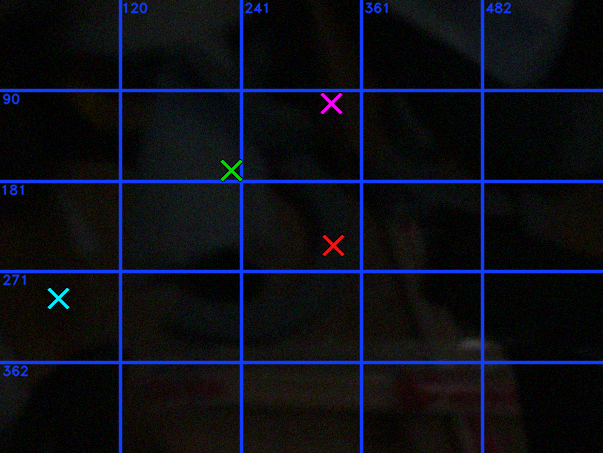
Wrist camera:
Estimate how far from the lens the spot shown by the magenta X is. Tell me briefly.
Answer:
Roughly 0.174m.
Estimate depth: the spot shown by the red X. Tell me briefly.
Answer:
Approximately 0.165m.
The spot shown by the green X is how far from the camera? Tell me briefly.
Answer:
I'd estimate 0.163m.
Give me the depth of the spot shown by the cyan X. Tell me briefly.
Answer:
About 0.147m.
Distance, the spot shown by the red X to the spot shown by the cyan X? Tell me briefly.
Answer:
Roughly 0.068m in a straight line.
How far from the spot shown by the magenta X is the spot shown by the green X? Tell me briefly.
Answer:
Roughly 0.033m in a straight line.
